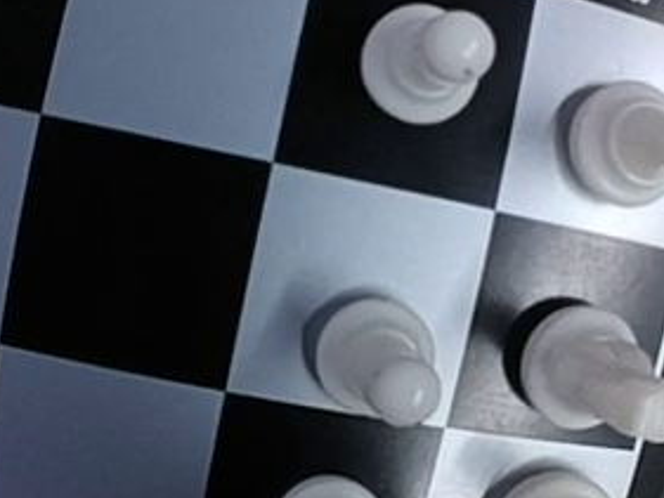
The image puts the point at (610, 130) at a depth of 11 centimeters.
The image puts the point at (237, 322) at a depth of 11 centimeters.
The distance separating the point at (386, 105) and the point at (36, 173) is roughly 5 centimeters.
